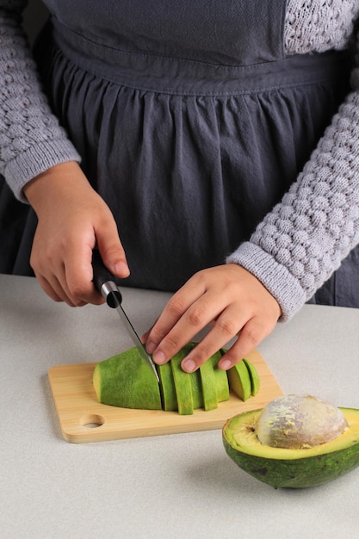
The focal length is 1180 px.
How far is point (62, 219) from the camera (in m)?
1.036
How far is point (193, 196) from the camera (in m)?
1.113
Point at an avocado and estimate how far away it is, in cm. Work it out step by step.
Location: (172, 386)
Edge pixels: (93, 381), (258, 379)
Apparent size = sqrt((258 - 93)**2 + (381 - 379)**2) = 165 px
True size ~ 13.3 cm
Distance = focal length * true size / apparent size = 1180 * 13.3 / 165 = 95.1 cm
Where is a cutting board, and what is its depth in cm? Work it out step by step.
Location: (139, 421)
Edge pixels: (57, 411), (281, 393)
Apparent size = sqrt((281 - 57)**2 + (411 - 393)**2) = 225 px
True size ~ 17.8 cm
Distance = focal length * true size / apparent size = 1180 * 17.8 / 225 = 93.4 cm
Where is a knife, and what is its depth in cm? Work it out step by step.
Location: (116, 303)
Edge pixels: (92, 253), (157, 381)
Apparent size = sqrt((157 - 92)**2 + (381 - 253)**2) = 144 px
True size ~ 11.9 cm
Distance = focal length * true size / apparent size = 1180 * 11.9 / 144 = 97.5 cm
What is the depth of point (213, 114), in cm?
107.8
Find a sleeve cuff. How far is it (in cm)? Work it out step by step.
Location: (271, 277)
Edge pixels: (240, 245), (300, 307)
Apparent size = sqrt((300 - 240)**2 + (307 - 245)**2) = 86 px
True size ~ 7.4 cm
Distance = focal length * true size / apparent size = 1180 * 7.4 / 86 = 101.5 cm
